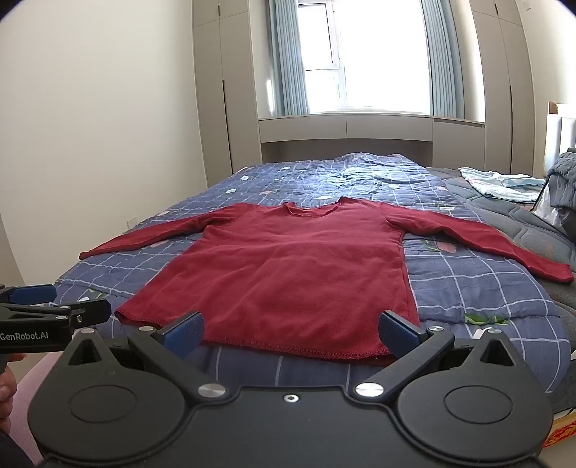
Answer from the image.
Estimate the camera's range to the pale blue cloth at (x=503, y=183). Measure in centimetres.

96.9

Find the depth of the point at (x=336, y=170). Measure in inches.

49.0

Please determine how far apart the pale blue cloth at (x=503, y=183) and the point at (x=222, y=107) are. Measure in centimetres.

209.7

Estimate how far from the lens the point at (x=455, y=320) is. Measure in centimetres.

26.2

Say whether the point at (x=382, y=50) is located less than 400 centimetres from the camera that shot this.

Yes

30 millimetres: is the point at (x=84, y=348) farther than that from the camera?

Yes

